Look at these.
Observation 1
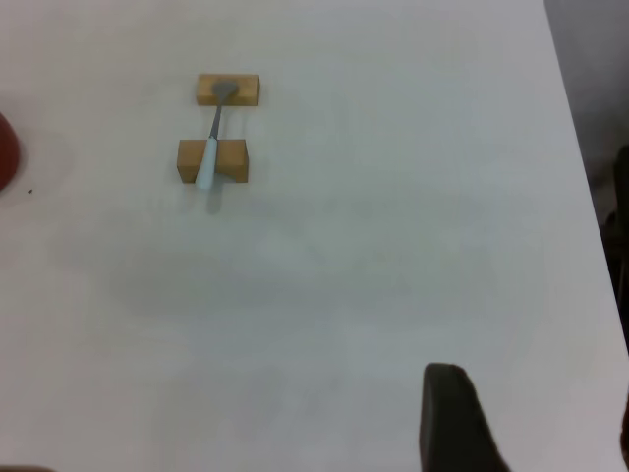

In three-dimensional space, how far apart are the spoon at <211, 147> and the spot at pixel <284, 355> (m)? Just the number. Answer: 0.19
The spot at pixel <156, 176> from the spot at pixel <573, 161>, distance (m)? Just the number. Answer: 0.40
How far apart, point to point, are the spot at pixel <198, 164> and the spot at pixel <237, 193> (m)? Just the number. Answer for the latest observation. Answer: 0.04
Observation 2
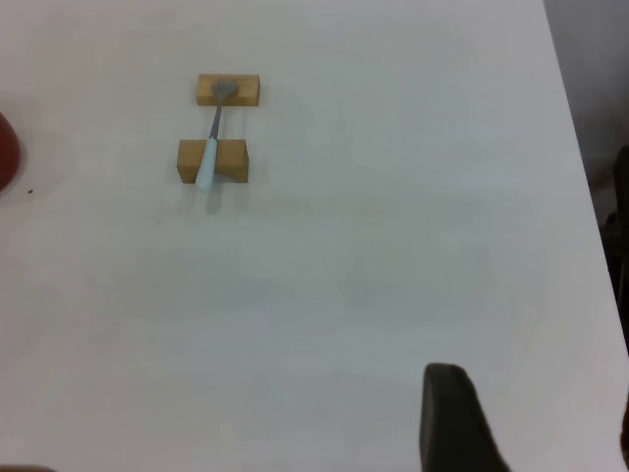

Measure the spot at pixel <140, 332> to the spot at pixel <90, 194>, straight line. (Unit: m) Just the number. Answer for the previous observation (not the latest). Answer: 0.15
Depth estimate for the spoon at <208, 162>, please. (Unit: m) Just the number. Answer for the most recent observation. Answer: 0.53
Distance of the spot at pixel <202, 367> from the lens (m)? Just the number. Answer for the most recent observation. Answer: 0.48
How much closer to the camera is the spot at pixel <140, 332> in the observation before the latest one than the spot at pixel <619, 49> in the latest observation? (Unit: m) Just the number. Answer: 0.44
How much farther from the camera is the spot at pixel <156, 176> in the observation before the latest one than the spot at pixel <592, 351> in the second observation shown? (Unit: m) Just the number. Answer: 0.08
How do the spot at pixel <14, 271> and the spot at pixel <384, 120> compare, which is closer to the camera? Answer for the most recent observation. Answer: spot at pixel <14, 271>
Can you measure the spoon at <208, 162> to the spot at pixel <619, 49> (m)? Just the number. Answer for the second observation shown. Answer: 0.73
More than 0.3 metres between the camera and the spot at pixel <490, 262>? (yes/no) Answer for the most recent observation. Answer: Yes
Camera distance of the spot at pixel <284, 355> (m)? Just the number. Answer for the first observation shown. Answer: 0.48
